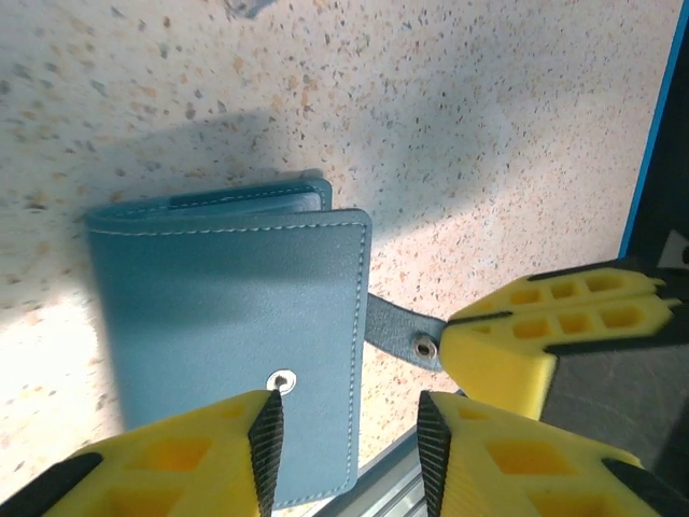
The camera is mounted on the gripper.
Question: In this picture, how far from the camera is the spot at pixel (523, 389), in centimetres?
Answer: 11.5 cm

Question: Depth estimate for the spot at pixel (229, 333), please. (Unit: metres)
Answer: 0.117 m

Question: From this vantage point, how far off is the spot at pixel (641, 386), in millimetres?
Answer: 105 mm

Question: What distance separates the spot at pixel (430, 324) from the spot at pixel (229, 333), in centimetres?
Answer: 6.6 cm

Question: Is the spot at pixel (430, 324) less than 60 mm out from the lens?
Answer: No

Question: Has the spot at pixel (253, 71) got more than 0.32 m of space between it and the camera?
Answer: No

